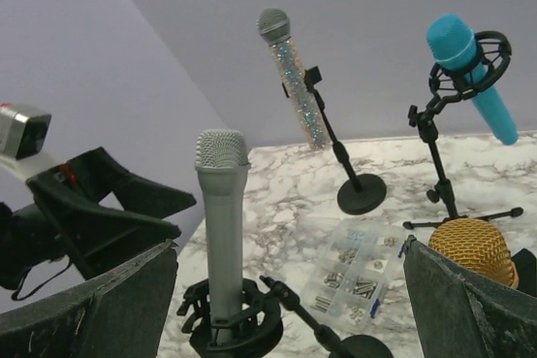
The forward offset of the silver metal microphone @ x=221, y=158 from the gripper's fingertips along the gripper's pointing direction is 156 mm.
Horizontally, the silver metal microphone @ x=221, y=158 is offset from the gripper to the left.
Measured sideways from the fingers, the position of the gold microphone @ x=471, y=243 is 94 mm right.
To bring the tool in line with the small tripod @ x=422, y=119, nudge it right.
